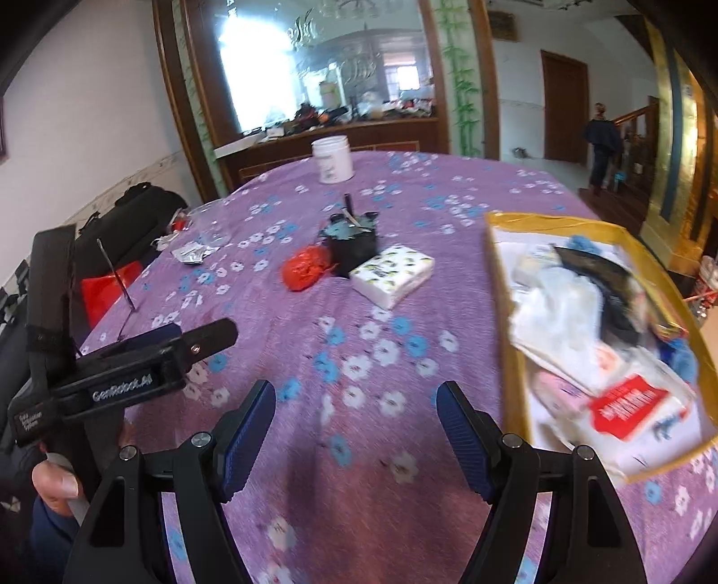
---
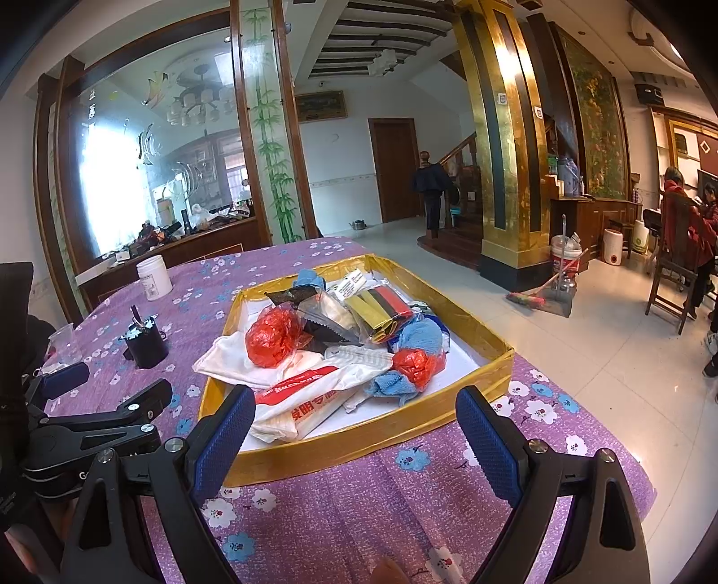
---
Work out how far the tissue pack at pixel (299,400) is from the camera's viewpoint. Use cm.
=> 16.8 cm
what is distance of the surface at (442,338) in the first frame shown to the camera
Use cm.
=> 22.8 cm
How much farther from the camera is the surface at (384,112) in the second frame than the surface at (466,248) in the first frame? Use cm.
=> 384.6 cm
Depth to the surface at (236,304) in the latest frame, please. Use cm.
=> 37.5 cm
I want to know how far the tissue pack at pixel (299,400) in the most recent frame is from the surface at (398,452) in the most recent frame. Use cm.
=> 7.7 cm
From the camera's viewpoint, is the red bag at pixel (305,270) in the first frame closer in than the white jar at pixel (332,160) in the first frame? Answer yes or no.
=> Yes
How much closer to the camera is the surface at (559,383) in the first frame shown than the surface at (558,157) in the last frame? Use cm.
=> 148.9 cm
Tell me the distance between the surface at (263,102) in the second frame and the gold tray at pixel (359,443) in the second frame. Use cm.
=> 165.8 cm
